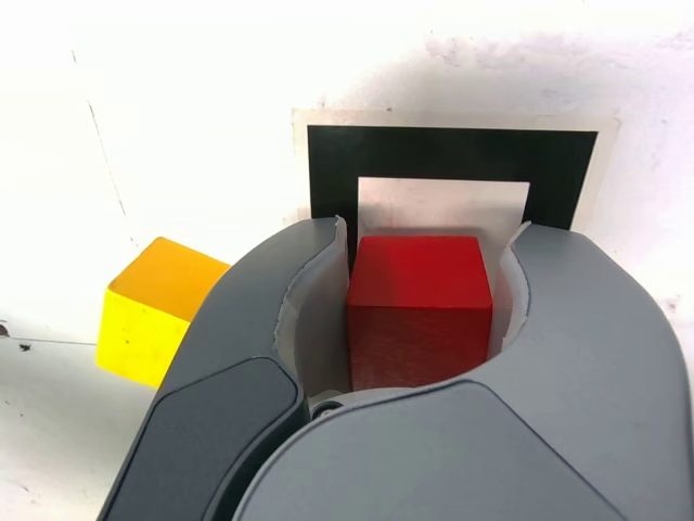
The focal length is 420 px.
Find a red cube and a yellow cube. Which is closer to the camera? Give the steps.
Red cube: pixel (418, 297), depth: about 11.8 cm
Yellow cube: pixel (155, 297), depth: about 14.9 cm
Comparison: 11.8 < 14.9
Closer to the camera: red cube
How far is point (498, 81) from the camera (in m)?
0.14
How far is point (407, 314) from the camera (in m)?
0.12
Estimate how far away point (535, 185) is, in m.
0.15
